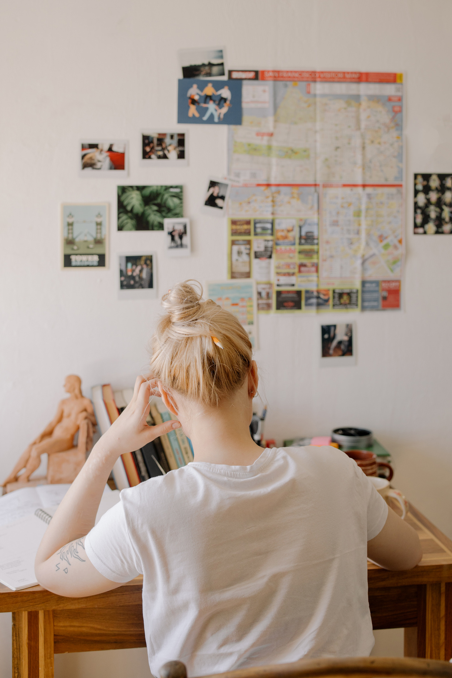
(1) Identify the larger of the photo of monstera leaves at (147, 206) and the red ceramic mug at (369, 462).
A) the red ceramic mug B) the photo of monstera leaves
Solution: B
(2) How long is the blue postcard at (209, 102) physically?
A) 0.08 m B) 0.15 m
Solution: B
(3) From the camera, how far is the blue postcard at (209, 102)?
A) 1.57 m B) 0.74 m
Solution: A
